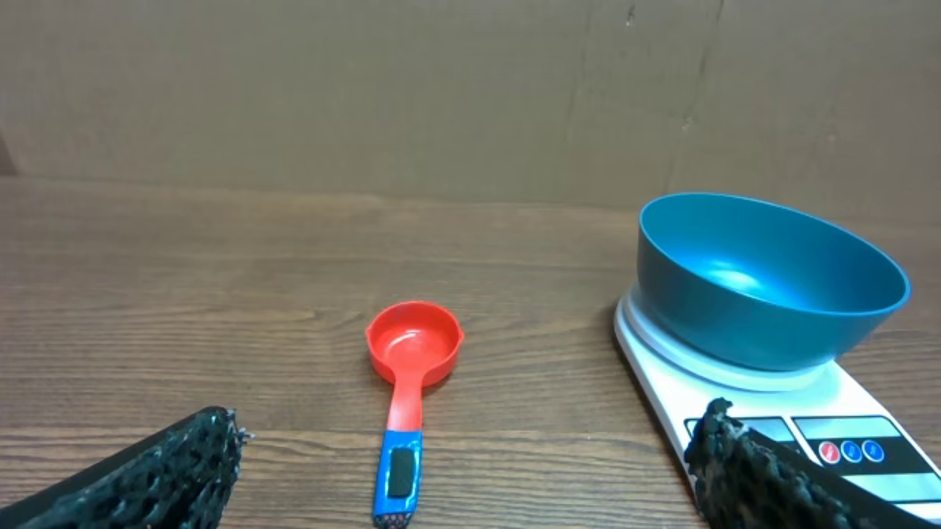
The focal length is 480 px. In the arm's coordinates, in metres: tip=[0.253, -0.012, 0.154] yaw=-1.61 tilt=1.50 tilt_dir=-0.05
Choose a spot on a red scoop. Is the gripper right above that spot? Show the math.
Red scoop: at (413, 332)
Spot straight below the gripper: below the picture
Error right in the picture ≈ -0.029 m
Error up in the picture ≈ 0.220 m
Picture right, in the arm's axes = (cos(yaw), sin(yaw)) = (cos(-1.61), sin(-1.61)) = (-0.039, -0.999)
Picture up, in the arm's axes = (-sin(yaw), cos(yaw)) = (0.999, -0.039)
Move = error right * picture right + error up * picture up = -0.029 * (-0.039, -0.999) + 0.220 * (0.999, -0.039) = (0.221, 0.020) m
Target = tip + move = (0.253, -0.012) + (0.221, 0.020) = (0.474, 0.008) m
Length of the move = sqrt(0.221^2 + 0.020^2) = 0.222 m
Lined up (within 0.02 m)? 0.222 >= 0.02, so no
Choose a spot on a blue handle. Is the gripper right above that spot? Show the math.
Blue handle: at (400, 460)
Spot straight below the gripper: below the picture
Error right in the picture ≈ -0.024 m
Error up in the picture ≈ 0.106 m
Picture right, in the arm's axes = (cos(yaw), sin(yaw)) = (cos(-1.61), sin(-1.61)) = (-0.039, -0.999)
Picture up, in the arm's axes = (-sin(yaw), cos(yaw)) = (0.999, -0.039)
Move = error right * picture right + error up * picture up = -0.024 * (-0.039, -0.999) + 0.106 * (0.999, -0.039) = (0.107, 0.020) m
Target = tip + move = (0.253, -0.012) + (0.107, 0.020) = (0.360, 0.008) m
Length of the move = sqrt(0.107^2 + 0.020^2) = 0.109 m
Lined up (within 0.02 m)? 0.109 >= 0.02, so no
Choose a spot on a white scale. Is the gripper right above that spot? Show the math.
White scale: at (809, 406)
Spot straight below the gripper: below the picture
Error right in the picture ≈ 0.234 m
Error up in the picture ≈ 0.155 m
Picture right, in the arm's axes = (cos(yaw), sin(yaw)) = (cos(-1.61), sin(-1.61)) = (-0.039, -0.999)
Picture up, in the arm's axes = (-sin(yaw), cos(yaw)) = (0.999, -0.039)
Move = error right * picture right + error up * picture up = 0.234 * (-0.039, -0.999) + 0.155 * (0.999, -0.039) = (0.146, -0.240) m
Target = tip + move = (0.253, -0.012) + (0.146, -0.240) = (0.399, -0.252) m
Length of the move = sqrt(0.146^2 + (-0.240)^2) = 0.281 m
Lined up (within 0.02 m)? 0.281 >= 0.02, so no
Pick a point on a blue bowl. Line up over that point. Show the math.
Blue bowl: at (769, 287)
Spot straight below the gripper: below the picture
Error right in the picture ≈ 0.256 m
Error up in the picture ≈ 0.261 m
Picture right, in the arm's axes = (cos(yaw), sin(yaw)) = (cos(-1.61), sin(-1.61)) = (-0.039, -0.999)
Picture up, in the arm's axes = (-sin(yaw), cos(yaw)) = (0.999, -0.039)
Move = error right * picture right + error up * picture up = 0.256 * (-0.039, -0.999) + 0.261 * (0.999, -0.039) = (0.251, -0.266) m
Target = tip + move = (0.253, -0.012) + (0.251, -0.266) = (0.504, -0.278) m
Length of the move = sqrt(0.251^2 + (-0.266)^2) = 0.366 m
Lined up to begin with (within 0.02 m)? 0.366 >= 0.02, so no
